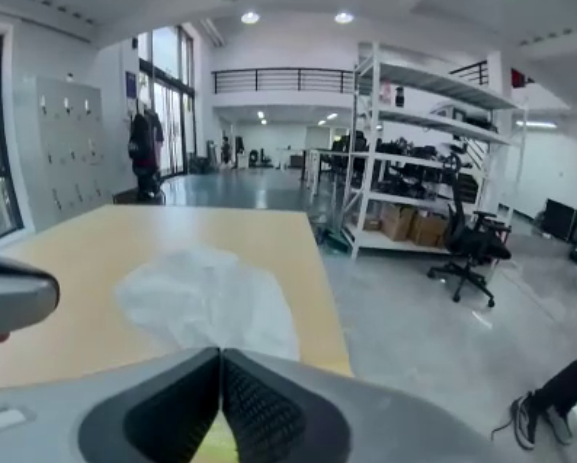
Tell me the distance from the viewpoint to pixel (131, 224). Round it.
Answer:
About 2 ft
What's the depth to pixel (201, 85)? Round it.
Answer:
About 15 ft
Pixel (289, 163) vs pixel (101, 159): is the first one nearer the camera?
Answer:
No
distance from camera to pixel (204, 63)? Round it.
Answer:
About 14 ft
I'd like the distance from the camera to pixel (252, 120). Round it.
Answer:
About 17 ft
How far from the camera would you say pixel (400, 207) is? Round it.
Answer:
About 7 ft
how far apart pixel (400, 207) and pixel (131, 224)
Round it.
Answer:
About 7 ft
